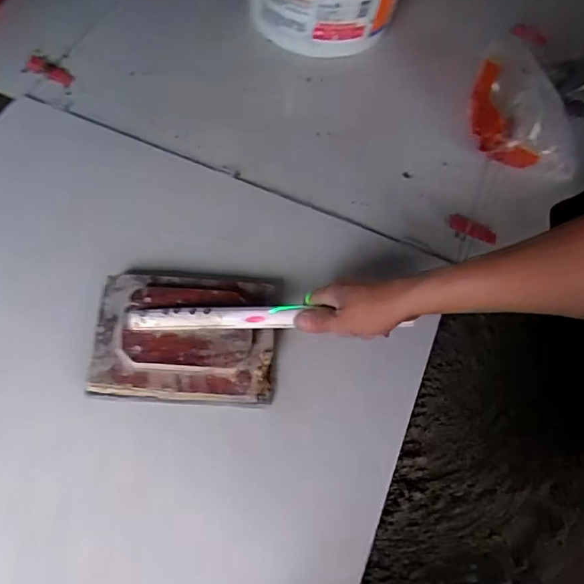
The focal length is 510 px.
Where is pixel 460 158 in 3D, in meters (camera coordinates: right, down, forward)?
(0.282, -0.223, 0.895)

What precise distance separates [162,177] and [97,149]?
112mm

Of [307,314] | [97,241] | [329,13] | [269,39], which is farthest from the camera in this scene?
[269,39]

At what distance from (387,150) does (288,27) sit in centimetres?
29.5

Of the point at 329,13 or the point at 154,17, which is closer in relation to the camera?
the point at 329,13

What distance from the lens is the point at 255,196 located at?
778mm

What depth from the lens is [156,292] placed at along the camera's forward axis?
618 millimetres

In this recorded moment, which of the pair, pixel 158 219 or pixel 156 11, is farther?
pixel 156 11

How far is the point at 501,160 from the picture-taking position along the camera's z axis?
889 mm

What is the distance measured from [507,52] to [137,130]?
2.100ft

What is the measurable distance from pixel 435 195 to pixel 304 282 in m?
0.30

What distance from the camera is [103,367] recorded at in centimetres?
57.9

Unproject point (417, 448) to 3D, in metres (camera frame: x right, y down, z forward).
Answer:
(0.156, 0.196, 0.635)

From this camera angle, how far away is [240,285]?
65.9 centimetres

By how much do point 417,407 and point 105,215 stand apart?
50.4 cm

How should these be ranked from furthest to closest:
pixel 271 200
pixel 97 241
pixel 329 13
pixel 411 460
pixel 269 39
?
1. pixel 269 39
2. pixel 329 13
3. pixel 271 200
4. pixel 97 241
5. pixel 411 460

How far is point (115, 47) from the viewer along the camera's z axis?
1.05 metres

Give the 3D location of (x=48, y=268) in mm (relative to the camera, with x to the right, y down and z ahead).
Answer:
(-336, -32, 679)

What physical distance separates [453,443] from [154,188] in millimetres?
547

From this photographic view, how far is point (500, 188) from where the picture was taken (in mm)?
870

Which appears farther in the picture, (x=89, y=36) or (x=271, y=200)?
(x=89, y=36)

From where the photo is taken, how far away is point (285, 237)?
2.483ft

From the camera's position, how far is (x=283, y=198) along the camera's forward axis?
2.589 feet
